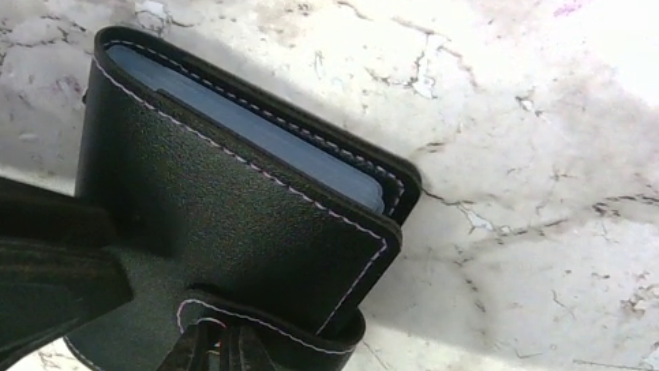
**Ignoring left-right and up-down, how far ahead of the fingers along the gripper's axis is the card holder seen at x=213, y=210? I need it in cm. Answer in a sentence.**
The card holder seen at x=213, y=210 lies ahead of the gripper tips, along the gripper axis, by 1.1 centimetres.

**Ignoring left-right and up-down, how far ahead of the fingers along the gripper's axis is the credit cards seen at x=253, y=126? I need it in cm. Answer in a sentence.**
The credit cards seen at x=253, y=126 lies ahead of the gripper tips, along the gripper axis, by 2.1 centimetres.

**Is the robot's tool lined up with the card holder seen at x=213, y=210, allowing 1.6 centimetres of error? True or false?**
false

